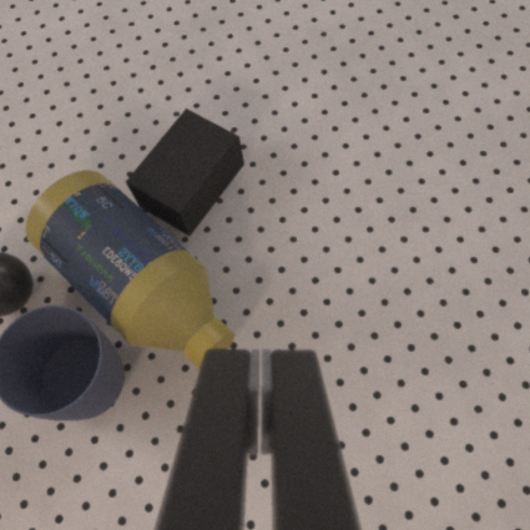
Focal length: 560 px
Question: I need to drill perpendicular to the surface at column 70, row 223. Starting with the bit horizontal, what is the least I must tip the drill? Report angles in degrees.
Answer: approx. 77°

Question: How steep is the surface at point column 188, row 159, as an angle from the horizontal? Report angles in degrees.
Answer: approx. 0°

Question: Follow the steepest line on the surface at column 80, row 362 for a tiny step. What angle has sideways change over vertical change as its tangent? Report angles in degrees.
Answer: approx. 90°

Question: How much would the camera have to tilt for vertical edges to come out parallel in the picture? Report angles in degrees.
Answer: approx. 67°

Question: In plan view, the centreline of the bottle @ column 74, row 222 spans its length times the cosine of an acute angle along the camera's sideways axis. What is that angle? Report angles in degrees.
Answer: approx. 44°

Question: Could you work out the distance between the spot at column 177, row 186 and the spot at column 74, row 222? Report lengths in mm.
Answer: approx. 73 millimeters

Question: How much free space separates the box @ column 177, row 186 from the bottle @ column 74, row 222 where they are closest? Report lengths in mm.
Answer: approx. 6 millimeters

